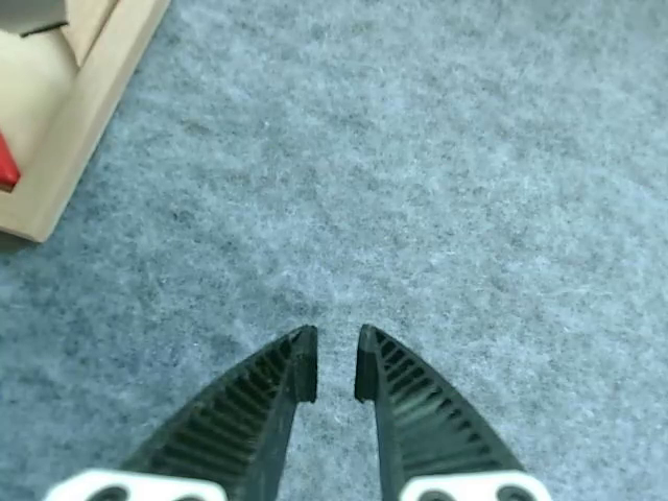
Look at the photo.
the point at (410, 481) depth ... 7.3 centimeters
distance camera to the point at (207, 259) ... 14.5 centimeters
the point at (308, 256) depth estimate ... 15.2 centimeters
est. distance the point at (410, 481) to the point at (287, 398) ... 3.8 centimeters
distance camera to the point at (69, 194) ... 13.8 centimeters
